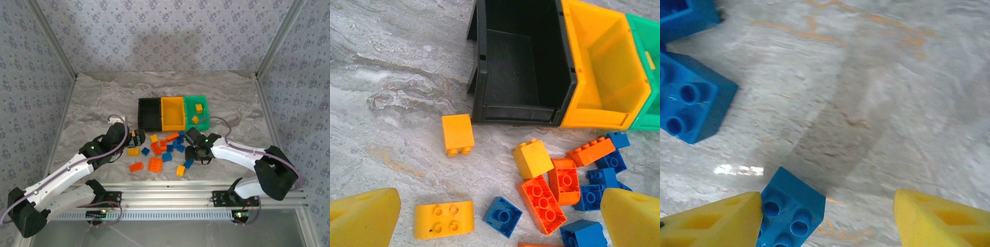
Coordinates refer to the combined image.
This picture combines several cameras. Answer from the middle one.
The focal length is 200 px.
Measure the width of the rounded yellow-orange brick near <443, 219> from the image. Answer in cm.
3.2 centimetres
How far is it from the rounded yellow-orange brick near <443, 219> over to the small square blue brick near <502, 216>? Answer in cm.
6.5 centimetres
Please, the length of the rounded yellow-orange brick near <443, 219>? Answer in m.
0.060 metres
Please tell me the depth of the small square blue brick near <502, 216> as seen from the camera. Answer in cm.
22.8 centimetres
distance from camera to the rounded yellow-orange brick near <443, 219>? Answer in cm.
20.6 centimetres
